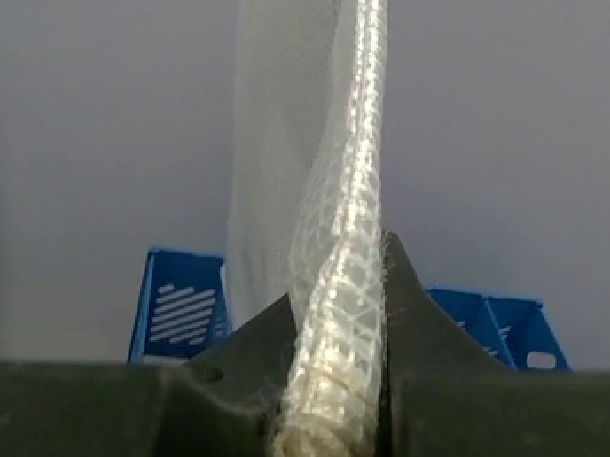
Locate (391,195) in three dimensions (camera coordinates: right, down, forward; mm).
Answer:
(72, -28, 572)

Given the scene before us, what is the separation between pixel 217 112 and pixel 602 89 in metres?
0.295

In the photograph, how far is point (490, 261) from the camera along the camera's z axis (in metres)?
0.596

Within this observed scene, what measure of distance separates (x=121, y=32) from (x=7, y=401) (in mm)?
522

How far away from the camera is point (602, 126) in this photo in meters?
0.508

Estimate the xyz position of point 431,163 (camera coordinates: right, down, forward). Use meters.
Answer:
(0.102, -0.052, 0.550)

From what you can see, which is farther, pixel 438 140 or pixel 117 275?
pixel 117 275

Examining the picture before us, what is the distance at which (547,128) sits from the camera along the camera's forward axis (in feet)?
1.692

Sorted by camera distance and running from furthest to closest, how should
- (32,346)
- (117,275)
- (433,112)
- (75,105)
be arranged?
(32,346) > (117,275) > (75,105) > (433,112)

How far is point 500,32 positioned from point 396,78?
8.4 centimetres

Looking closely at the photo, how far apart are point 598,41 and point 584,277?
0.218 metres

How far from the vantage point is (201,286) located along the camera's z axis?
51.5cm

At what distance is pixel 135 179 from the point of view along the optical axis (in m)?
0.595

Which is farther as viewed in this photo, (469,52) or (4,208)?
(4,208)

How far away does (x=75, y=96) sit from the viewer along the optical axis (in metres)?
0.558

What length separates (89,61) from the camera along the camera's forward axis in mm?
538

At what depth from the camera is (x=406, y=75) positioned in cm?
51.0

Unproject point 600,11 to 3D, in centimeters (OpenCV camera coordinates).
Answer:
(20.8, -15.3, 45.8)

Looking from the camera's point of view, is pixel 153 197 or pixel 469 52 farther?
pixel 153 197

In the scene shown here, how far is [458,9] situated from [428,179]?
14.3 centimetres

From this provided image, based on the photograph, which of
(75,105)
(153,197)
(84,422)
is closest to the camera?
(84,422)

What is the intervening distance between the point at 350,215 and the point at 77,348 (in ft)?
2.224

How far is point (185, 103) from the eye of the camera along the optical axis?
21.59 inches
